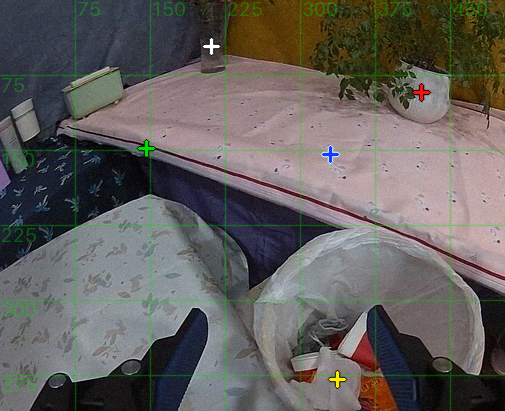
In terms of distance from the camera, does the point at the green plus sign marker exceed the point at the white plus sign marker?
no
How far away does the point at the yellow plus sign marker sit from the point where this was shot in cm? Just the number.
28.4
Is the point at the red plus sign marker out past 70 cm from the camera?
no
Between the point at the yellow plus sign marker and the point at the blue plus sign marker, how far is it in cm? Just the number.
34.2
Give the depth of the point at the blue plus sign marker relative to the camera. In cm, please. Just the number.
44.6
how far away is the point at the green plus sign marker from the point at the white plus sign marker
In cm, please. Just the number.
64.8
